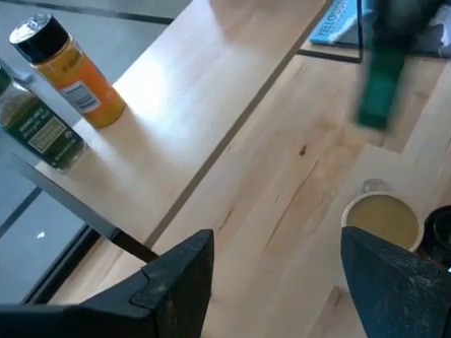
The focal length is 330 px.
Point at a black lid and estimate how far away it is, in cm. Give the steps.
Pixel: (40, 37)
Opposite edges: (20, 53), (57, 21)
Apparent size = √((57 − 20)² + (53 − 21)²) = 49 px
Real size ≈ 4.4 cm
Depth = focal length × real size ÷ apparent size = 330 × 4.4 ÷ 49 = 29.6 cm
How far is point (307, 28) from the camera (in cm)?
34.8
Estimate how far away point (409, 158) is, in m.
0.393
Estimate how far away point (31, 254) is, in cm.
162.1
